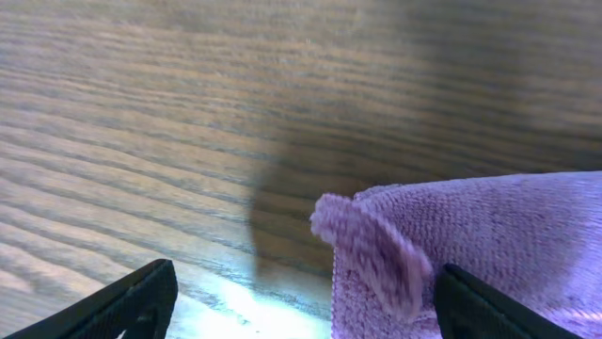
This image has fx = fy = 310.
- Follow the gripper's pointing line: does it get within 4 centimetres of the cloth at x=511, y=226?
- No
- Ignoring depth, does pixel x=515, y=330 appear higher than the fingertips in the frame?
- No
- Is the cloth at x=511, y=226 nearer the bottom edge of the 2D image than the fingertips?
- No
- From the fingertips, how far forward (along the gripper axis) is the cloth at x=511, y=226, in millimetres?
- 15 millimetres
